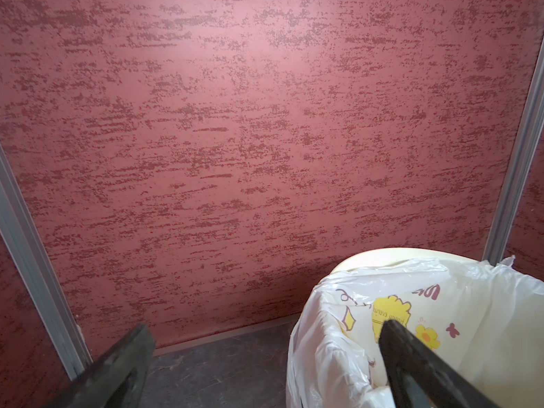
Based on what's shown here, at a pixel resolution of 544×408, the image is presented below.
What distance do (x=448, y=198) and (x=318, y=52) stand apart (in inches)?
20.82

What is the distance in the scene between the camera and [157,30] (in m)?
0.37

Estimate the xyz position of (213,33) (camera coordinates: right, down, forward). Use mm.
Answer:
(-101, -274, 393)

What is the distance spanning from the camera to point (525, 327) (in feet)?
0.92

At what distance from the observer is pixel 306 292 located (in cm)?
64.1

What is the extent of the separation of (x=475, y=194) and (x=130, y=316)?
3.185ft

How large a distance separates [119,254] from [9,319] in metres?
0.18

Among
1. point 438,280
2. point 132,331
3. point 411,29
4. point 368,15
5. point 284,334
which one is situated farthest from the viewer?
point 284,334

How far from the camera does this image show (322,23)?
432 mm

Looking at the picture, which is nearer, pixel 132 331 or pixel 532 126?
pixel 132 331

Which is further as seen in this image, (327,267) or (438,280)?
(327,267)

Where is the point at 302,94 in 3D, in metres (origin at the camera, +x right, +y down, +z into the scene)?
(0.059, -0.204, 0.464)

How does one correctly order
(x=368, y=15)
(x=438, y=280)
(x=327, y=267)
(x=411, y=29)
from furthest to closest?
(x=327, y=267), (x=411, y=29), (x=368, y=15), (x=438, y=280)

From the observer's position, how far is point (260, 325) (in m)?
0.60

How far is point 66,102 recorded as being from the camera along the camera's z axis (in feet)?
1.23

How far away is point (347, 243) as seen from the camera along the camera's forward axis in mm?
620

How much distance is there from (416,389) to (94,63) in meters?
0.52

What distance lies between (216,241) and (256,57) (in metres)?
0.36

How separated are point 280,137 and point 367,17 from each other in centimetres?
27.0

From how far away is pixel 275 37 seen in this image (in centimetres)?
41.9

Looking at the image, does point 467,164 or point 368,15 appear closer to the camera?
point 368,15

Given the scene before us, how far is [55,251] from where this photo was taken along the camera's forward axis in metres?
0.45

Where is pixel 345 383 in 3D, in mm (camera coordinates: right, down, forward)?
(59, 136, 191)
